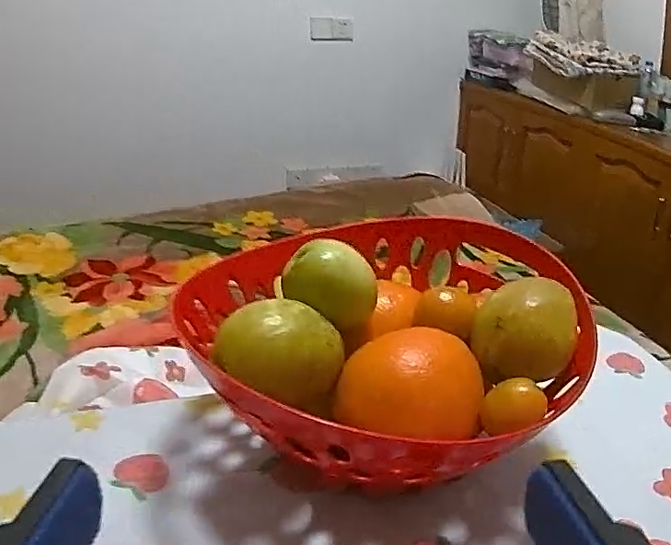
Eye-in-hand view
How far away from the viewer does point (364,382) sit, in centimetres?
Approximately 27.6 cm
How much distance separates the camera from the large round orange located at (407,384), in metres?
Approximately 0.269 m
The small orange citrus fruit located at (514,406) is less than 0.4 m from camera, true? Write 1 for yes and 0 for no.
1
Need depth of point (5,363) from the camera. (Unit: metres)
Approximately 0.821 m
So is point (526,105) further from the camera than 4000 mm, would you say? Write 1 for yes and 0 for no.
0
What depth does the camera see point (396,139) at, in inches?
Approximately 92.7 in
